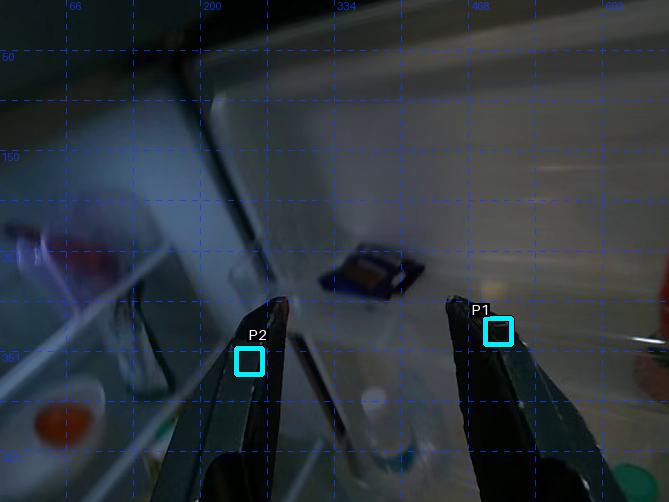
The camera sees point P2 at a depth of 8.0cm.
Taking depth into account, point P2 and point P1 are 4.8cm apart.
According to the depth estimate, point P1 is 8.8cm from the camera.
